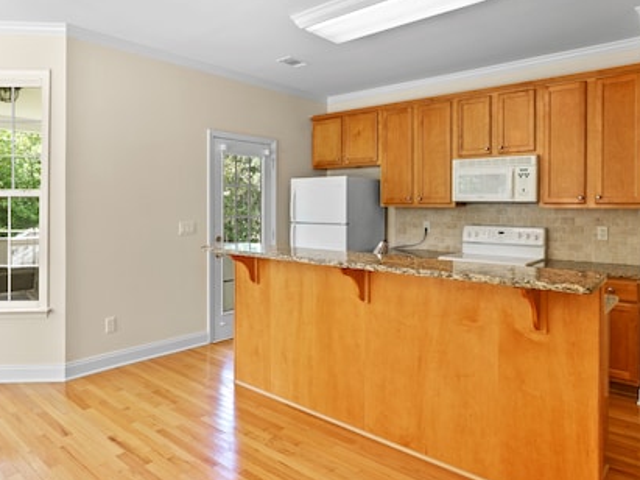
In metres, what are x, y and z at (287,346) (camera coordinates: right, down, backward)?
(-0.22, 0.71, -3.27)

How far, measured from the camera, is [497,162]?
4.32 metres

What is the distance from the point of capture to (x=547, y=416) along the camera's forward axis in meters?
2.18

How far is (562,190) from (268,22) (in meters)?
2.66

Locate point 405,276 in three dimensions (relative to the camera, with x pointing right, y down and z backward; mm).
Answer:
(452, 191, -2617)

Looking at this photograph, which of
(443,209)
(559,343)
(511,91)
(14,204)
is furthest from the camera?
(443,209)

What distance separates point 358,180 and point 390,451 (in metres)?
2.92

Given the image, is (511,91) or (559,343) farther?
(511,91)

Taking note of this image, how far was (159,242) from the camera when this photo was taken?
424 cm

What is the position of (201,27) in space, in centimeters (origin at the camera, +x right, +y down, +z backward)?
(-89, -160, -356)

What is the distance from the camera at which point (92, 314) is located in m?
3.82

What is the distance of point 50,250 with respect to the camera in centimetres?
359

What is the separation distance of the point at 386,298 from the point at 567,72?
9.61 feet

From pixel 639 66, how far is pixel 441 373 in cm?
278

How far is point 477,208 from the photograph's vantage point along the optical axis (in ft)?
15.8

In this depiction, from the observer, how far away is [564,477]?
2145 mm

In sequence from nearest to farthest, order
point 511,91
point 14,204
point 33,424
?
point 33,424, point 14,204, point 511,91

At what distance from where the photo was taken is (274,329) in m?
3.35

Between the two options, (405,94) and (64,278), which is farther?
(405,94)

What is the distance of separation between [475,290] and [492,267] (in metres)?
0.14

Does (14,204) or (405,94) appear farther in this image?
(405,94)

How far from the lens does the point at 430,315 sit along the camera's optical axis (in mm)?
2528

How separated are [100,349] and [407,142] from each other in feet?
11.1
